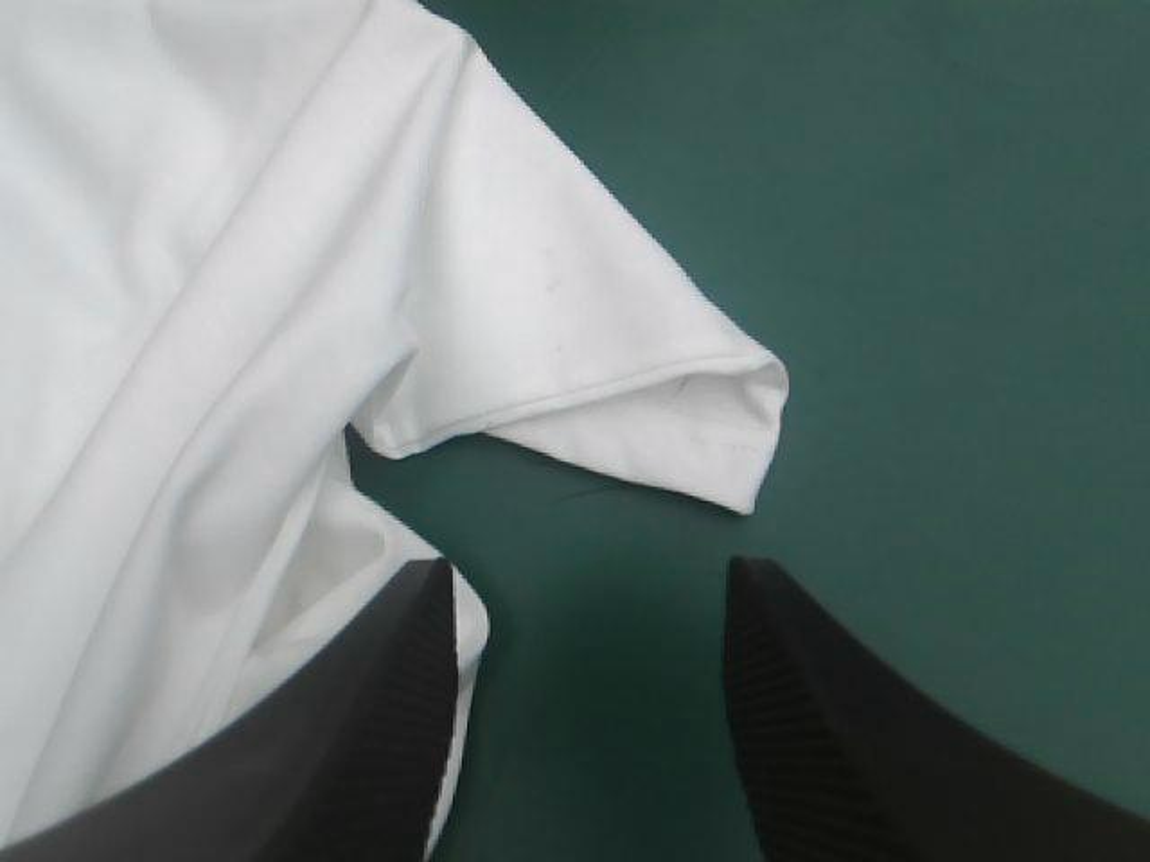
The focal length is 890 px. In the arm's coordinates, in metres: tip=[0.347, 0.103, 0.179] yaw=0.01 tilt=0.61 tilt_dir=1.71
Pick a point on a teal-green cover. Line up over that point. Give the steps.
Teal-green cover: at (933, 268)
Where the gripper would land: (611, 618)
Offset right in the image ≈ 0.083 m
Offset up in the image ≈ 0.090 m
Image right, in the arm's axes = (cos(yaw), sin(yaw)) = (cos(0.01), sin(0.01)) = (1.000, 0.010)
Image up, in the arm's axes = (-sin(yaw), cos(yaw)) = (-0.010, 1.000)
Move = offset right × image right + offset up × image up = 0.083 × (1.000, 0.010) + 0.090 × (-0.010, 1.000) = (0.082, 0.091) m
Goal = tip + move = (0.347, 0.103) + (0.082, 0.091) = (0.429, 0.194) m
Distance to move = √(0.082² + 0.091²) = 0.122 m
Already lined up (within 0.02 m)? 0.122 ≥ 0.02, so no
